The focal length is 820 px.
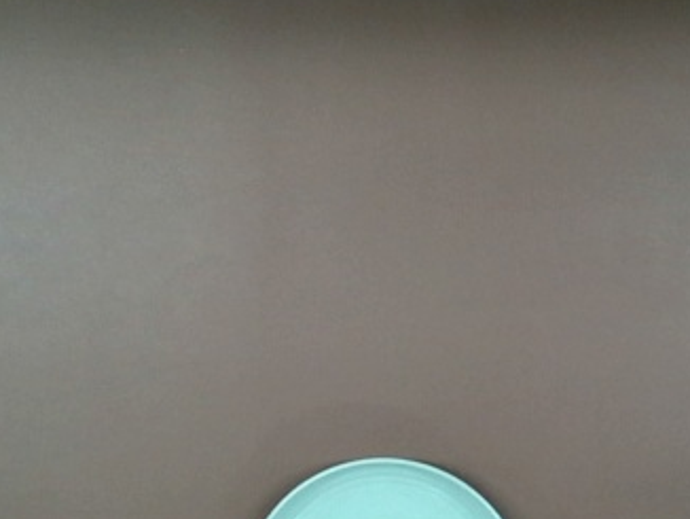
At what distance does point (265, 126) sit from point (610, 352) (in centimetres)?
29.7

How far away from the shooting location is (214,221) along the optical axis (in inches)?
23.77

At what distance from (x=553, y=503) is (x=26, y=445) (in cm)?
38.5

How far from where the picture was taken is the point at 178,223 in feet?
1.988

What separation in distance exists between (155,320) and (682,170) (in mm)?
394

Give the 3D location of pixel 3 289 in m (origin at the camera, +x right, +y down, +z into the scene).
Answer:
(-0.249, 0.023, 0.615)

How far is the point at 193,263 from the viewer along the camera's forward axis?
1.978 feet

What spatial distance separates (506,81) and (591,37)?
0.069 meters

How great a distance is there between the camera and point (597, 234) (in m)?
0.577

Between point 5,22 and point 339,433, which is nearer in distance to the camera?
point 339,433

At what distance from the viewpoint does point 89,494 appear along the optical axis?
1.965 feet

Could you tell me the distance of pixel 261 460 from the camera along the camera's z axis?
23.16 inches

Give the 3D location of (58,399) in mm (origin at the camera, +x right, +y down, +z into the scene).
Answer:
(-208, 103, 606)

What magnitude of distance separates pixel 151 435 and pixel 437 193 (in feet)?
0.887

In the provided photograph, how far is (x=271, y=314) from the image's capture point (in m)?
0.595

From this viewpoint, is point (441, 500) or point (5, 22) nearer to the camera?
point (441, 500)

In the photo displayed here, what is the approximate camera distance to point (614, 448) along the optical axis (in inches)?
22.24

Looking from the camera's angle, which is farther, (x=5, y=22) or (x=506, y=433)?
(x=5, y=22)

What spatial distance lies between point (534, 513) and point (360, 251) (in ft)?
0.740

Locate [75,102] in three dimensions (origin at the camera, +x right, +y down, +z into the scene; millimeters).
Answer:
(-196, -113, 620)

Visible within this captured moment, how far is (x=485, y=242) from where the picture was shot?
58.4 cm
